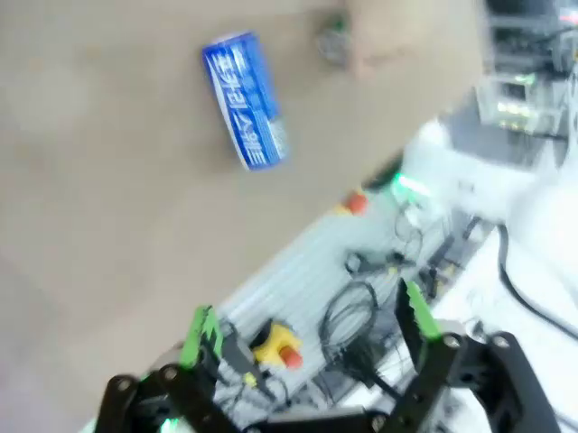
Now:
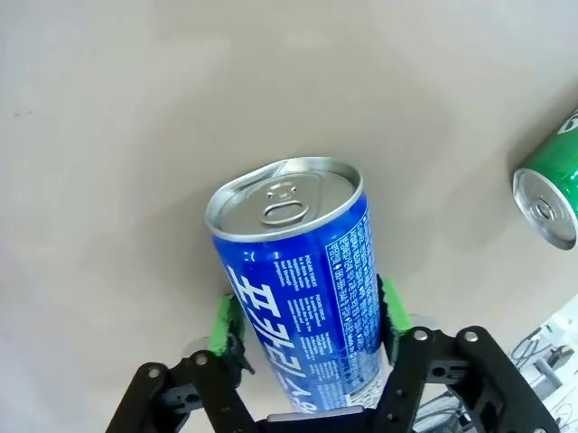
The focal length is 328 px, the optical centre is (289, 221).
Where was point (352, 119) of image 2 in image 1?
[242, 24]
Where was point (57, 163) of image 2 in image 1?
[128, 38]
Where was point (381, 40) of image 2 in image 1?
out of view
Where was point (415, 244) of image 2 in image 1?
[277, 78]
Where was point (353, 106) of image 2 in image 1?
[242, 20]
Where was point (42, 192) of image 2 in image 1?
[117, 51]
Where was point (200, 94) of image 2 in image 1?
[189, 14]
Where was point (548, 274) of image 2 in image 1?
[369, 113]
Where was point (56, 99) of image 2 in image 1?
[132, 12]
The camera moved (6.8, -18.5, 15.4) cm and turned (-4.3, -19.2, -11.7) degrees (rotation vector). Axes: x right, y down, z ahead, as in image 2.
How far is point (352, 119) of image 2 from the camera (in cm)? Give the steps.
In image 1: (242, 24)
Lens distortion: too large to triangulate
Depth by eye ≈ 12.2 cm
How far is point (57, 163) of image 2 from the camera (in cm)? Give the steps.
In image 1: (128, 38)
Lens distortion: too large to triangulate
Depth by eye ≈ 10.7 cm
